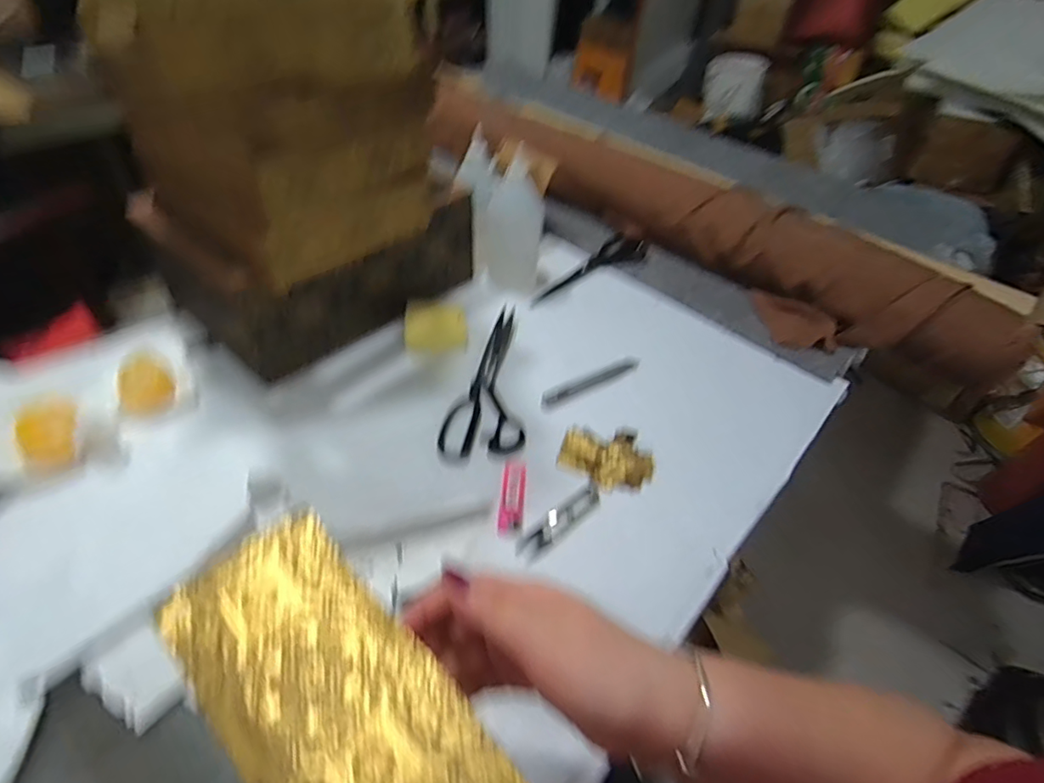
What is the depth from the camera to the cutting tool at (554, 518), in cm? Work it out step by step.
Opposite edges: (518, 554), (598, 487)
Actual size across the line of sight: about 10.2 cm
Size in pixels = sqrt((598 - 518)^2 + (554 - 487)^2) = 104 px
Focal length: about 540 px
Distance = focal length * actual size / size in pixels = 540 * 10.2 / 104 = 53.0 cm
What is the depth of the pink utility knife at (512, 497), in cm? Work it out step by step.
Opposite edges: (515, 459), (508, 535)
Actual size across the line of sight: about 7.7 cm
Size in pixels = sqrt((515 - 508)^2 + (535 - 459)^2) = 76 px
Distance = focal length * actual size / size in pixels = 540 * 7.7 / 76 = 54.7 cm
